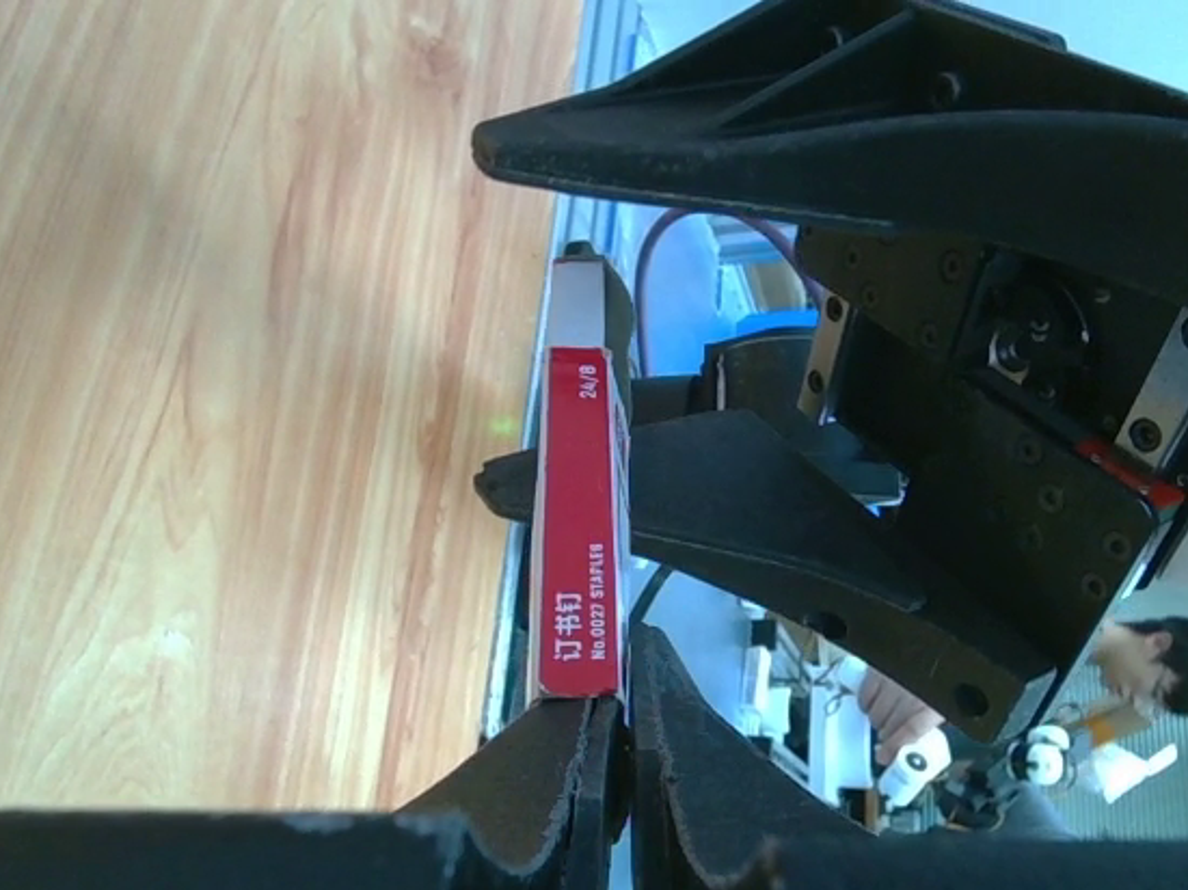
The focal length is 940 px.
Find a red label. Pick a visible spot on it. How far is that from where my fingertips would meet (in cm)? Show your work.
Where the fingertips would meet: pixel (621, 637), depth ≈ 14.9 cm
Red label: pixel (577, 523), depth ≈ 12.8 cm
Forward = object depth - fingertip depth = 12.8 - 14.9 = -2.1 cm
Right of the fingertips ≈ -0.6 cm
Down from the fingertips ≈ -1.8 cm
Total distance = √(forward² + right² + down²) = √((-2.1)² + (-0.6)² + (-1.8)²) = 2.8 cm
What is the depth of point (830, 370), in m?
0.21
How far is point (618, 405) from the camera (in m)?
0.15
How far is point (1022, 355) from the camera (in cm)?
17.6
